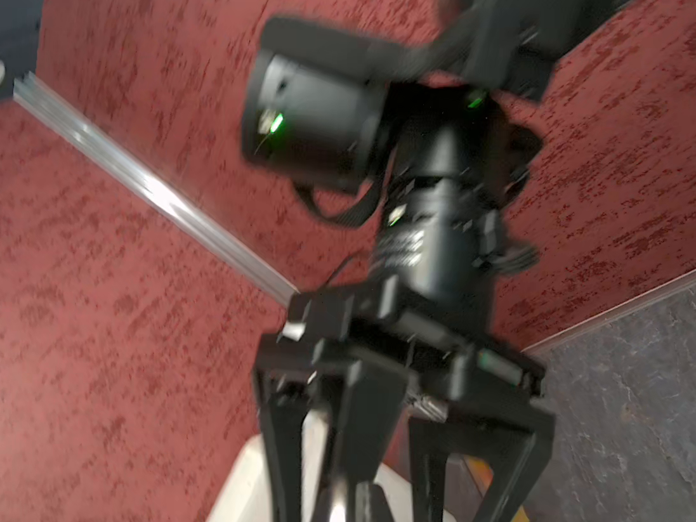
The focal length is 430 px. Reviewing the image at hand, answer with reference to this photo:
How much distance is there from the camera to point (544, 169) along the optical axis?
59.2cm

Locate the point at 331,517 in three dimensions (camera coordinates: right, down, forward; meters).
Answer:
(-0.003, 0.046, 0.082)

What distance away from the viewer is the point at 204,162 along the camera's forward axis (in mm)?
781

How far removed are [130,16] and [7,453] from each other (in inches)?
23.51

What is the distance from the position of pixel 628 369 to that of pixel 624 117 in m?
0.297

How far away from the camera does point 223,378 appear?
0.748 m

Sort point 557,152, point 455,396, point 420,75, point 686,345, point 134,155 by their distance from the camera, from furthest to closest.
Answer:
point 134,155
point 557,152
point 686,345
point 420,75
point 455,396

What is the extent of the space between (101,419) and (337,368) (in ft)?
2.054

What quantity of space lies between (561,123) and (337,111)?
0.475 meters

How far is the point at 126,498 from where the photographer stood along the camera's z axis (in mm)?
586

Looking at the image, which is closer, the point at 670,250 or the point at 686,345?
the point at 686,345

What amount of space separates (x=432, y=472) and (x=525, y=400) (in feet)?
0.198

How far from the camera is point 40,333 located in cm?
62.0

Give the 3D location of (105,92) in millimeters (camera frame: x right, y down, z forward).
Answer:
(-426, -277, 759)

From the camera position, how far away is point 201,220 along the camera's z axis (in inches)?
33.50

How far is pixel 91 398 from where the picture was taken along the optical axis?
0.618m

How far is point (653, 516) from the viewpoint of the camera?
0.421 m

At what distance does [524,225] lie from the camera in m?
0.651

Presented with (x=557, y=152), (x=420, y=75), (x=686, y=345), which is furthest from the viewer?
(x=557, y=152)

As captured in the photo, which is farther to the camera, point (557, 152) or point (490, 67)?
point (557, 152)

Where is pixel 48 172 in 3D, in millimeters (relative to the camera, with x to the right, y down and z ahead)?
(-517, -143, 746)

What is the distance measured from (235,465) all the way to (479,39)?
2.180 feet

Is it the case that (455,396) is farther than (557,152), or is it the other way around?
(557,152)
